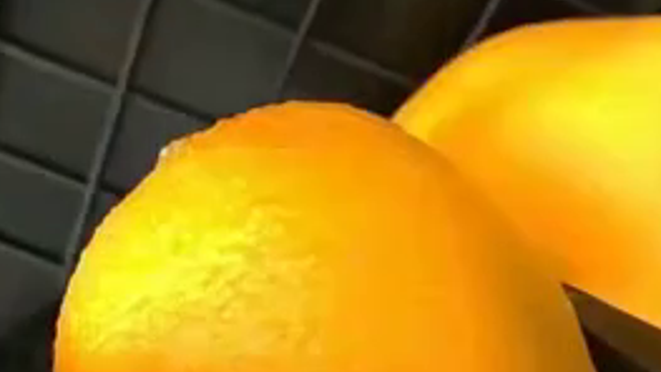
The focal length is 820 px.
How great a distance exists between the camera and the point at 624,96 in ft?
0.406

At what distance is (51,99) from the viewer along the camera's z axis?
0.161 m

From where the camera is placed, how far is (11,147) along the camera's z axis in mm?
168

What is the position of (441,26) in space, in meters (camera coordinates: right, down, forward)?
(0.019, -0.029, 0.148)

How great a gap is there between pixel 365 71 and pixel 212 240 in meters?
0.087

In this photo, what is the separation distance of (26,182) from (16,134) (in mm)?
12

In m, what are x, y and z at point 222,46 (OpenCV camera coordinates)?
(-0.021, -0.026, 0.152)

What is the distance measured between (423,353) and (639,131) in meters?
0.069

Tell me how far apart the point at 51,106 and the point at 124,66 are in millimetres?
19

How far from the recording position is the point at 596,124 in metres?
0.122

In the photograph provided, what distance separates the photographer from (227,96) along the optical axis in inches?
6.22

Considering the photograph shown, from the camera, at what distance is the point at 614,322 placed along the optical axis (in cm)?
10.3

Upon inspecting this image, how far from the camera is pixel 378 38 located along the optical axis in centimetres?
15.0

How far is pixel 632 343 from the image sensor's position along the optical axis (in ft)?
0.319

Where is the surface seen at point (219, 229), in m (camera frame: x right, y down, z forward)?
(-0.010, 0.004, 0.073)

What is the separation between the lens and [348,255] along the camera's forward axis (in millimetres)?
71
